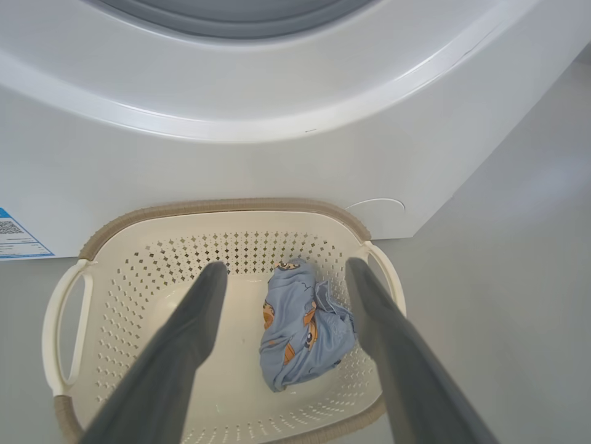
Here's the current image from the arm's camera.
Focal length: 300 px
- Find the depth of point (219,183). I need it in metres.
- ~0.305 metres
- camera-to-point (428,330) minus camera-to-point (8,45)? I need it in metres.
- ~0.233 metres
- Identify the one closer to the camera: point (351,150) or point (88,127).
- point (88,127)
